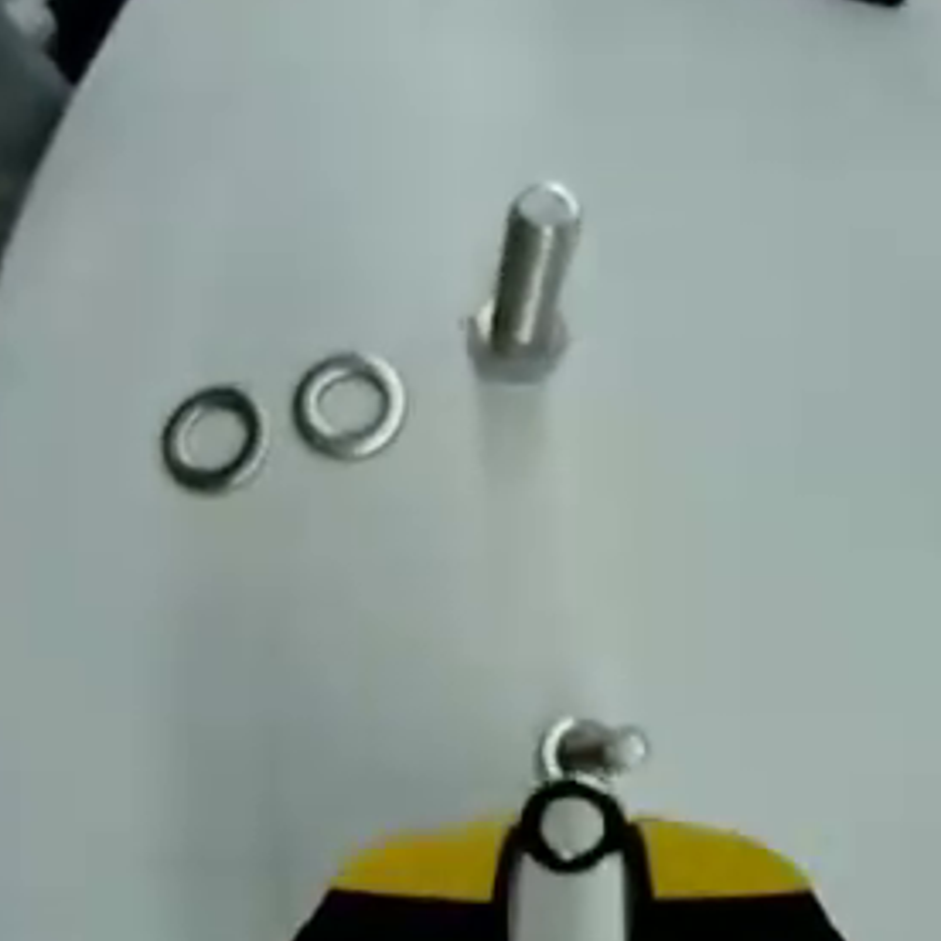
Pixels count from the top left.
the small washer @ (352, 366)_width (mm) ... 35
